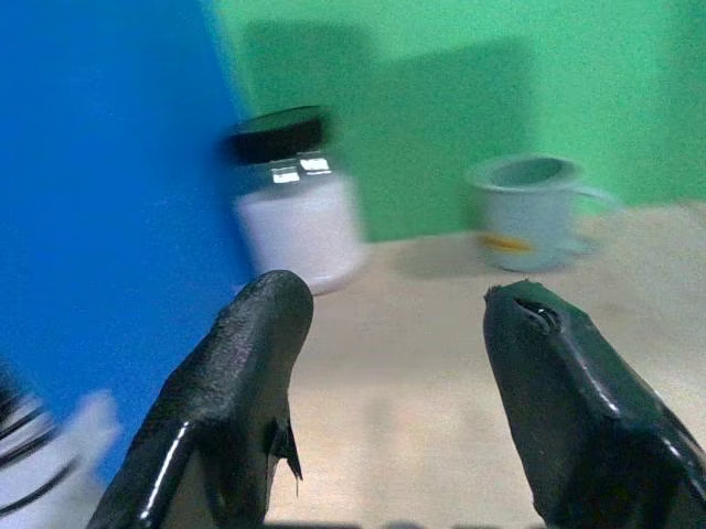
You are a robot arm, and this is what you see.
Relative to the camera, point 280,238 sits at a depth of 42cm.
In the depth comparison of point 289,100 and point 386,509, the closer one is point 386,509.
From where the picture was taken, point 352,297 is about 42cm away.
